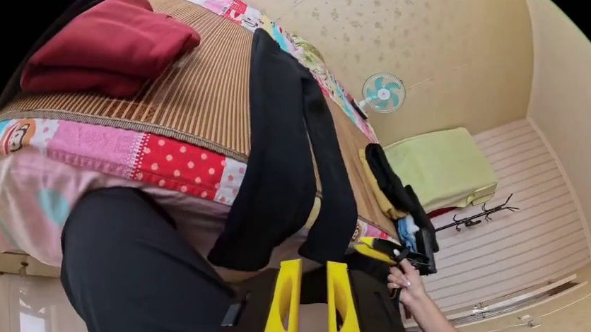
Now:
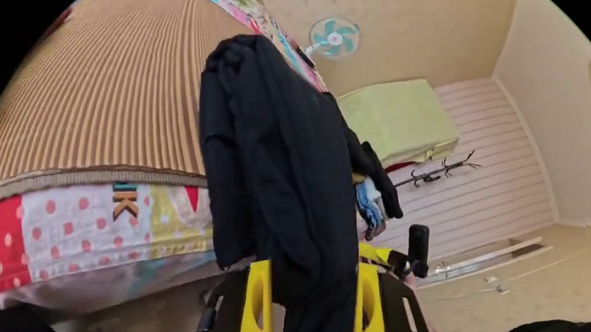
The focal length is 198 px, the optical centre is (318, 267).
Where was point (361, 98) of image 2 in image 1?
[407, 147]
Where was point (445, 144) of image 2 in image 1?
[484, 189]
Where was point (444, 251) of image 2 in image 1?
[485, 295]
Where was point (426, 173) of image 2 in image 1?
[467, 217]
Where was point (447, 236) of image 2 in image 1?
[487, 280]
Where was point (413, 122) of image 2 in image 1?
[454, 169]
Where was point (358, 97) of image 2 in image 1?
[404, 146]
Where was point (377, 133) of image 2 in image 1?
[421, 180]
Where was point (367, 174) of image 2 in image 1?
[408, 211]
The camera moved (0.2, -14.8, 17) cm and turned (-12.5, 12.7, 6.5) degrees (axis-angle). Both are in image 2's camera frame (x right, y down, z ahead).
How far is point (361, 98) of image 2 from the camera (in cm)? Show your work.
Same point in image 1: (407, 147)
Lens distortion: too large to triangulate
Estimated depth ≈ 175.1 cm
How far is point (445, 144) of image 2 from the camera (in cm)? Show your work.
Same point in image 1: (484, 189)
Lens distortion: too large to triangulate
Estimated depth ≈ 175.8 cm
